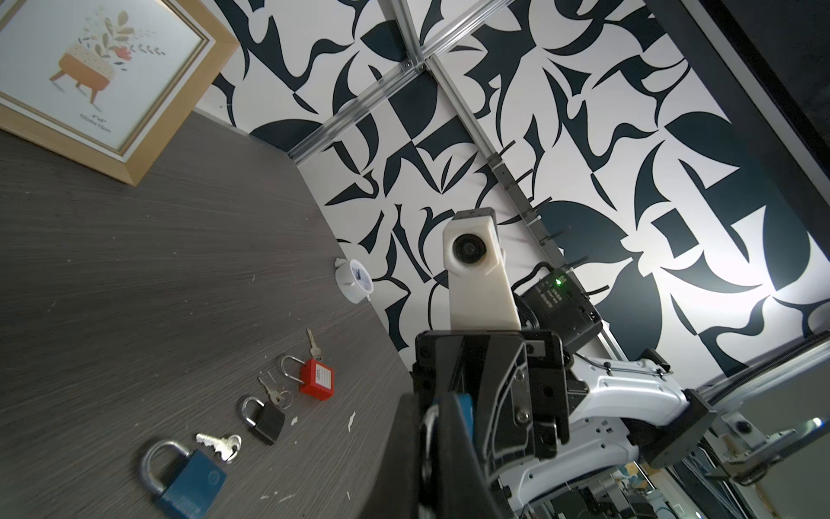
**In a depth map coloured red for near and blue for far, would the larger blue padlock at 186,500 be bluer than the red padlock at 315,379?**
No

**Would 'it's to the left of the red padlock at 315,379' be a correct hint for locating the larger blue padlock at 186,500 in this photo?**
Yes

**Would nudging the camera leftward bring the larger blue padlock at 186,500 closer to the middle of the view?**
Yes

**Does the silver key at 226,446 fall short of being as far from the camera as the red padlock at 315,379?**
Yes

